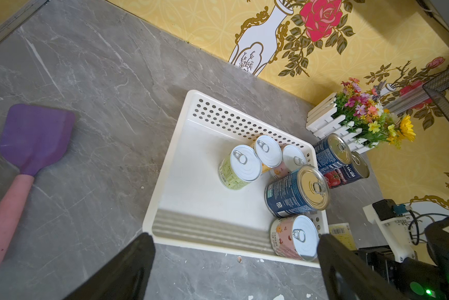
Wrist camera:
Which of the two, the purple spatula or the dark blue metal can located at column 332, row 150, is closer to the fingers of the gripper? The purple spatula
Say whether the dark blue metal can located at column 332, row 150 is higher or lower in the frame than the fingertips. Higher
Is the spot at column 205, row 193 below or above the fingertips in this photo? Above
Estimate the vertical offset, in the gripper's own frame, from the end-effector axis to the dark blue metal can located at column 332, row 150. Down by 0.122 m
